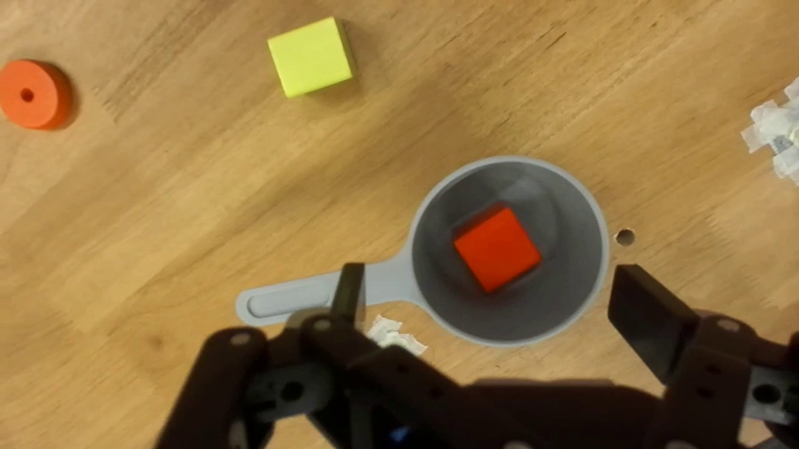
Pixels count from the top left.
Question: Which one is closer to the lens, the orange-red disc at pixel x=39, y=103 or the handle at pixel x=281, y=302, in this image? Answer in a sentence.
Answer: Comparing how far the orange-red disc at pixel x=39, y=103 and the handle at pixel x=281, y=302 are from the camera, the nearer is the handle.

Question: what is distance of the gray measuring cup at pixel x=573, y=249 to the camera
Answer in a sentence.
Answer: The depth at the gray measuring cup at pixel x=573, y=249 is 222 millimetres.

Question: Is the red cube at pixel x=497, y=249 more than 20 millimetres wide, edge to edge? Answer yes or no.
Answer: yes

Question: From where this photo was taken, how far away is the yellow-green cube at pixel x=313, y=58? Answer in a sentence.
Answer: Along the camera's viewing axis, the yellow-green cube at pixel x=313, y=58 is 216 millimetres out.

